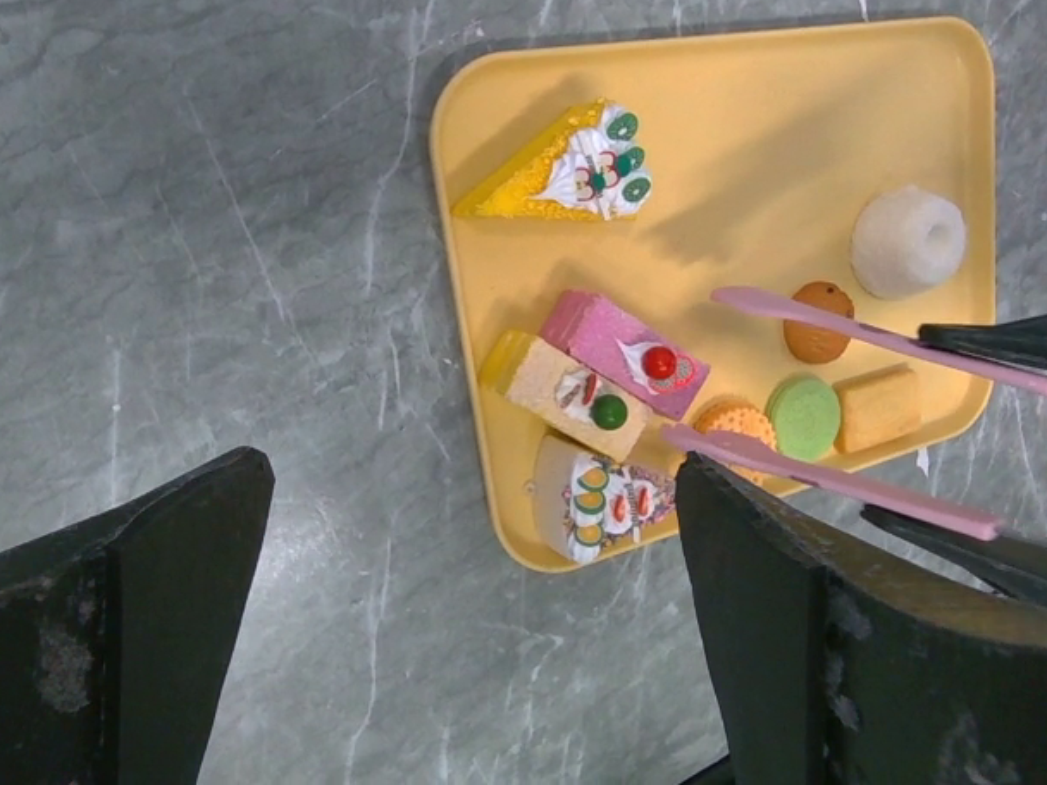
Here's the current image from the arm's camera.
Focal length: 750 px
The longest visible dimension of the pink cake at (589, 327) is seven centimetres.
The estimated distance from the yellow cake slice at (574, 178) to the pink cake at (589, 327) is six centimetres.
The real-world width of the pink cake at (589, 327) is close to three centimetres.
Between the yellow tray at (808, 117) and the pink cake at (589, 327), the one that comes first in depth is the pink cake.
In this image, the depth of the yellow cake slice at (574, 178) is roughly twenty-eight centimetres.
